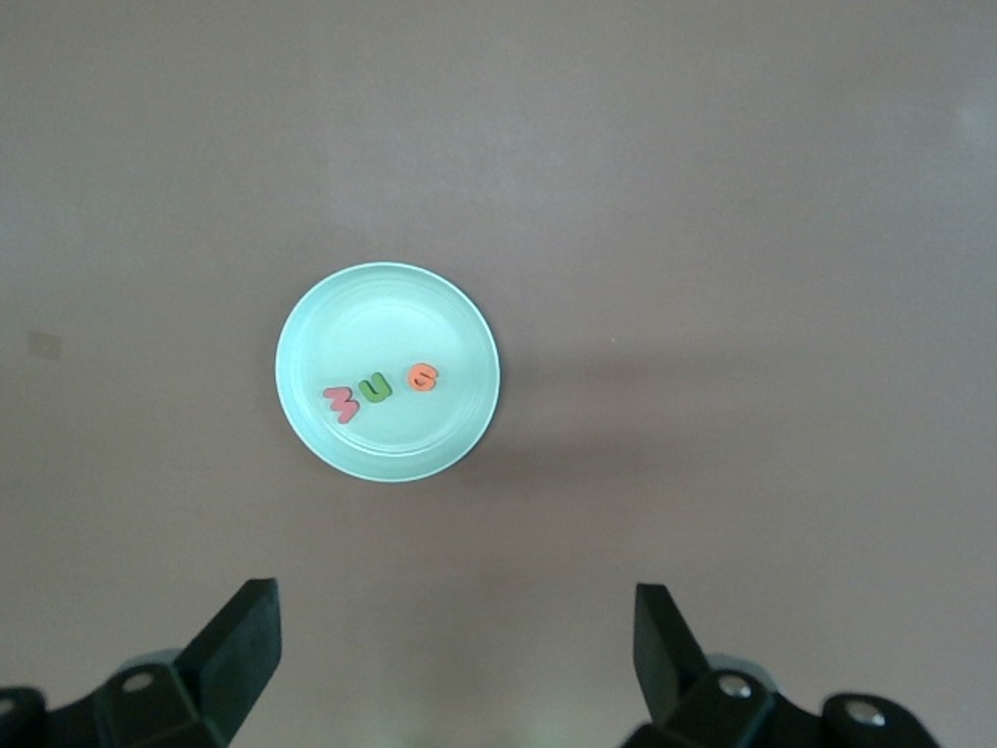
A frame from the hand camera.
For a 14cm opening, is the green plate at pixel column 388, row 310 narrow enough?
No
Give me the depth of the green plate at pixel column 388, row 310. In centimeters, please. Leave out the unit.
54.5
